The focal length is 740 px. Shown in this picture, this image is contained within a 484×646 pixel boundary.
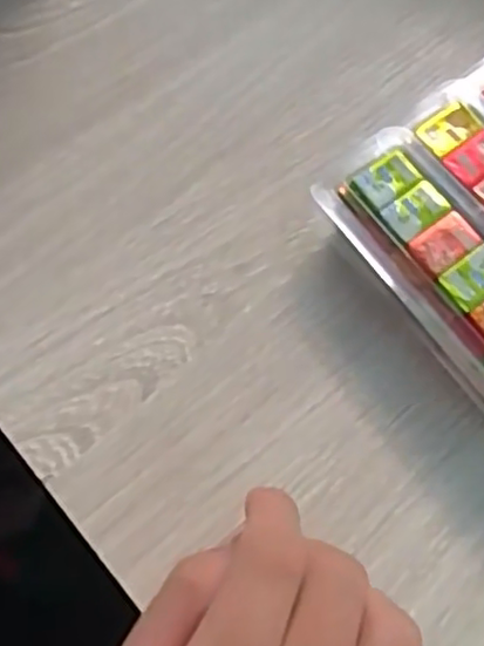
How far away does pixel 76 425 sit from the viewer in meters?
0.30

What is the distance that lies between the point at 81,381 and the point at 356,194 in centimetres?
13.2

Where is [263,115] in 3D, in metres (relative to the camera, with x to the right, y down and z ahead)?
(0.010, -0.100, 0.344)

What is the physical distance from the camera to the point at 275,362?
30.6cm

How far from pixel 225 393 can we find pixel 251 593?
3.70 inches

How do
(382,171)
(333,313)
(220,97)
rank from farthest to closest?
1. (220,97)
2. (333,313)
3. (382,171)

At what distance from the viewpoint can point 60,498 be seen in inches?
11.41

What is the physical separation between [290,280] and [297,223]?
2.8 cm

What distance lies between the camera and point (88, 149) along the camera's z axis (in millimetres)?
342

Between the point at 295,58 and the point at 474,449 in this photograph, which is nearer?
the point at 474,449

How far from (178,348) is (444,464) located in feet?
0.38

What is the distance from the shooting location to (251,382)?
303 millimetres

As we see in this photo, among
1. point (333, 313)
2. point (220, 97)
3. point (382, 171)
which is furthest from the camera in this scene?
point (220, 97)

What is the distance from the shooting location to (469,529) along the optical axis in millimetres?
283

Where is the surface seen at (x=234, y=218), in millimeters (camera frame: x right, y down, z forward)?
(-3, -47, 328)

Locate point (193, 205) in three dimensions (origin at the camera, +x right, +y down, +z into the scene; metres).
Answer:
(-0.021, -0.053, 0.329)

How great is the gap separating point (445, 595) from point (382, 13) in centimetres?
27.3

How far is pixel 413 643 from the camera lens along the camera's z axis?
233mm

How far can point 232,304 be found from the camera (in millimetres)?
314

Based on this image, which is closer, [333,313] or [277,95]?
[333,313]

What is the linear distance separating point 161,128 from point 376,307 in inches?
5.19

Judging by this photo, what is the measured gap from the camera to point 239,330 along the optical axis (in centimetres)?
31.1
